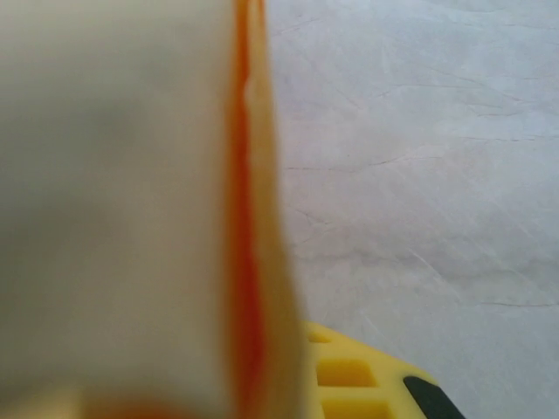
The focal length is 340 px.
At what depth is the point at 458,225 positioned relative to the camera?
14.7 cm

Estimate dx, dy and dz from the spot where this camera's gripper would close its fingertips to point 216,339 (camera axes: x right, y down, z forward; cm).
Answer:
(-2.3, 1.2, 3.2)

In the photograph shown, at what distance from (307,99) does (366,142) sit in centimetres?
3.5

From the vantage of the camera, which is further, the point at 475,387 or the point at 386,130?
the point at 386,130

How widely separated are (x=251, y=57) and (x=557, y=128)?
0.153 metres

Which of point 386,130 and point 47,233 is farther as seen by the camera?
point 386,130

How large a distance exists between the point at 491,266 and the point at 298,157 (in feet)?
0.307

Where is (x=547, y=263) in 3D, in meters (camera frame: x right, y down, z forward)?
(0.114, 0.022, 0.142)

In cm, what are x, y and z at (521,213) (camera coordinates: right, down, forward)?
(10.8, 0.1, 14.9)

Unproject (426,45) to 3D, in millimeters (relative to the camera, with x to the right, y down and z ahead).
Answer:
(79, -86, 177)

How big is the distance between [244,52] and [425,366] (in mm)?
164

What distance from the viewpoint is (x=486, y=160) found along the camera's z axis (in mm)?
157

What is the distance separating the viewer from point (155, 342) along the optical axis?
124 mm

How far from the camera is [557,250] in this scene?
5.68 inches

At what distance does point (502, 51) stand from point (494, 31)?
0.013m

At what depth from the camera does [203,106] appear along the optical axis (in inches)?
6.31

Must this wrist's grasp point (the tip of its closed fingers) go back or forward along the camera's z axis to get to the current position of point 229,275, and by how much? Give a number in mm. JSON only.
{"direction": "forward", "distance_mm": 42}

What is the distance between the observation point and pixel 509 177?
0.154 metres

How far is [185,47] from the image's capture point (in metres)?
0.175

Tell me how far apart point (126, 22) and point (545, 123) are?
21.7 centimetres

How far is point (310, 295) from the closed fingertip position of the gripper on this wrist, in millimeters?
46

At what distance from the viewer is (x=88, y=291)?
0.423ft

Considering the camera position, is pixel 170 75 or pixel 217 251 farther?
pixel 170 75

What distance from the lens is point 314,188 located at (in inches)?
5.95

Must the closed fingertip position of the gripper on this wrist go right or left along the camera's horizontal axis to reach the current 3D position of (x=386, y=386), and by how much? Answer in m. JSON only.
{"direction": "right", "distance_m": 0.018}
